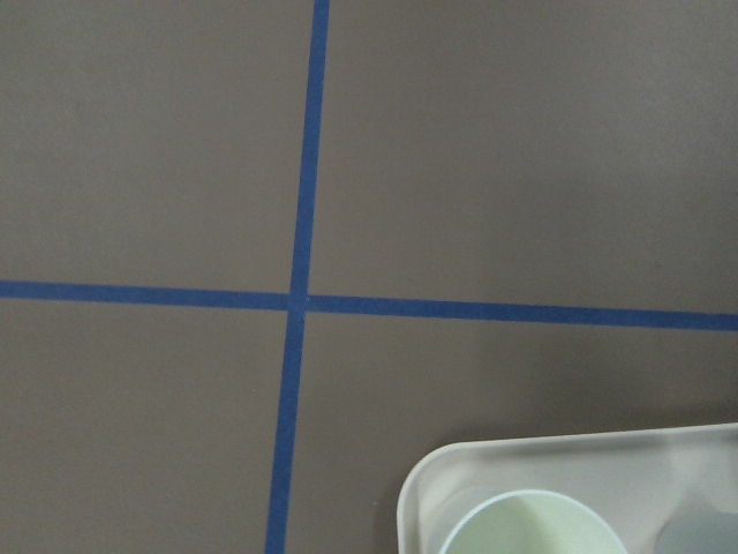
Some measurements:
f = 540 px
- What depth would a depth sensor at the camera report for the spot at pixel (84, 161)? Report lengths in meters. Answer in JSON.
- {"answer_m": 0.314}
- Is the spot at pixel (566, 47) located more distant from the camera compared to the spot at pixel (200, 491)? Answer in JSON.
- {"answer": true}
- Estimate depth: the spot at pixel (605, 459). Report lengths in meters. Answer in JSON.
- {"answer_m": 0.279}
